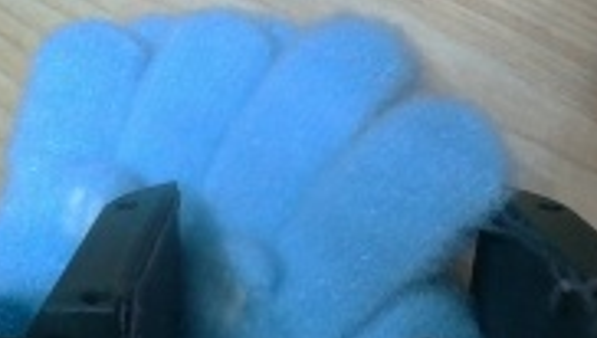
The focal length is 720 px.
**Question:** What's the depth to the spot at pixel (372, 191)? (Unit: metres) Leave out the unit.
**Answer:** 0.087

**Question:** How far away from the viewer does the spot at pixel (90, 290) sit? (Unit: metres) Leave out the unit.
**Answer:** 0.068

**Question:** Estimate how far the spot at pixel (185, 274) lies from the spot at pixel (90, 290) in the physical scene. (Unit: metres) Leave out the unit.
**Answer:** 0.021

